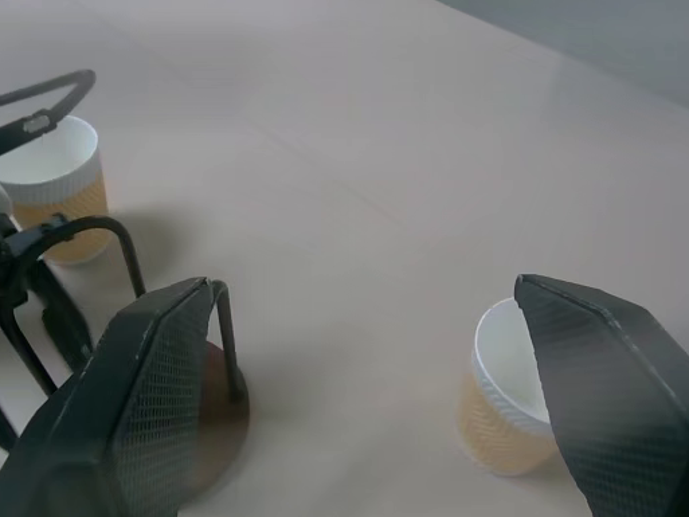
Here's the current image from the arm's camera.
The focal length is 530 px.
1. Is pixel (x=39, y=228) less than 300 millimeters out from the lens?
Yes.
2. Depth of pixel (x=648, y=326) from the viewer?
It's about 7.5 centimeters away.
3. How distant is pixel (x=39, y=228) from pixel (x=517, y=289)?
About 19.2 centimeters apart.
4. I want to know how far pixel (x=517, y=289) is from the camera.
10.5 centimeters.
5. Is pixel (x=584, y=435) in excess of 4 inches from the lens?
No.
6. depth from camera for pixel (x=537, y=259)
Looks like 40.7 centimeters.
